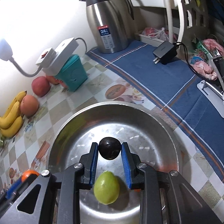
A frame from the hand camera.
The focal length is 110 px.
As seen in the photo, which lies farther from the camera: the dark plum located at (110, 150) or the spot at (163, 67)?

The spot at (163, 67)

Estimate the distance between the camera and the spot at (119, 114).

7.9 inches

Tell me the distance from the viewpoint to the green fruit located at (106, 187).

4.8 inches

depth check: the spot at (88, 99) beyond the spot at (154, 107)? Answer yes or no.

Yes

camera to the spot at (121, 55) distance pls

13.5 inches

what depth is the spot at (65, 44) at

8.6 inches

